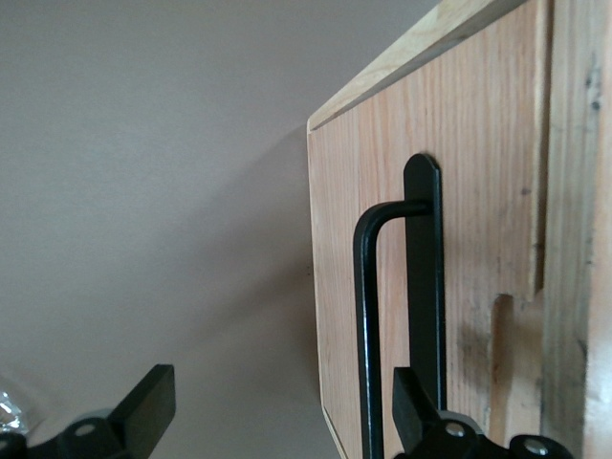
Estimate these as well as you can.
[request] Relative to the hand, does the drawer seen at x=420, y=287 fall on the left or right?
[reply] right
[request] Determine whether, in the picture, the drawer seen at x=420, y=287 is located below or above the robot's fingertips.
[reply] above
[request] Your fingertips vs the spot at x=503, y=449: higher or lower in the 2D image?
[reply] higher
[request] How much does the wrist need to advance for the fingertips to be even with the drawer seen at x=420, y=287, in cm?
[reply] about 1.7 centimetres
